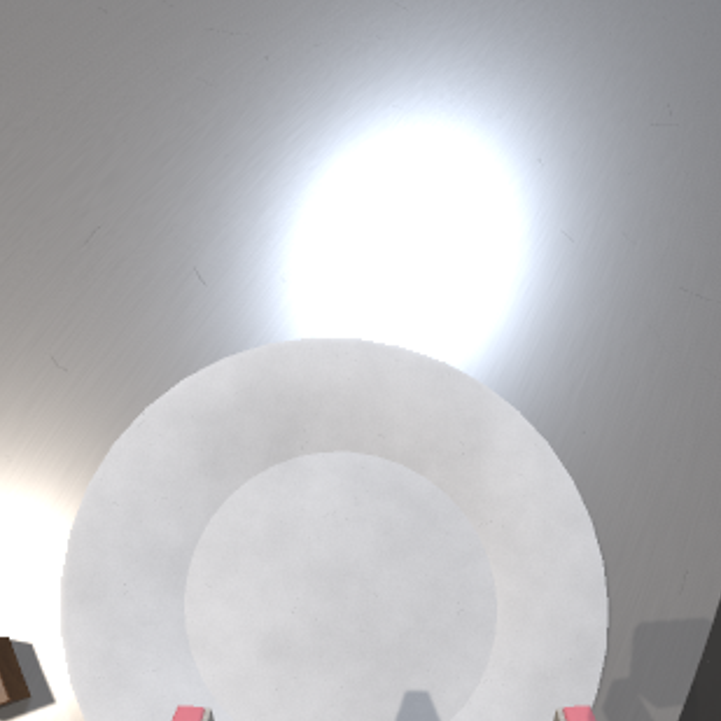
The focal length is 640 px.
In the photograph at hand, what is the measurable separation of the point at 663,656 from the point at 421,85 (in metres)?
0.351

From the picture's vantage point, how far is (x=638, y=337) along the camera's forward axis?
326 millimetres

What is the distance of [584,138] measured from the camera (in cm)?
38.8

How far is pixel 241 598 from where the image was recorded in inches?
9.20

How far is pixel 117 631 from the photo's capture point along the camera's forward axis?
21.3 cm

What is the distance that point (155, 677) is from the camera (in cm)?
21.0

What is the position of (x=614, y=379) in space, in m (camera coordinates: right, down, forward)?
(0.130, 0.007, 0.312)

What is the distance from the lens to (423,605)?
0.244 metres

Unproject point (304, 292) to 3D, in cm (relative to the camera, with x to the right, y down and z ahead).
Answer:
(-2.6, -3.2, 30.0)

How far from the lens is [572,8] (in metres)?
0.464

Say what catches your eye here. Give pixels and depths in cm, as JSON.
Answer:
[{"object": "plate", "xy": [337, 603], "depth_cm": 23.9}]

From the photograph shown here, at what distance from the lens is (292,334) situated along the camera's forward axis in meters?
0.290
